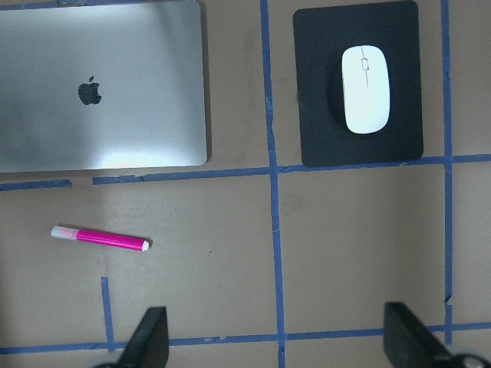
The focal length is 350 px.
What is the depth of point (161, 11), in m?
0.469
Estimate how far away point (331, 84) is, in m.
0.480
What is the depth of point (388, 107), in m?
0.460
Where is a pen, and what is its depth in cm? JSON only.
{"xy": [58, 231], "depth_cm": 49.7}
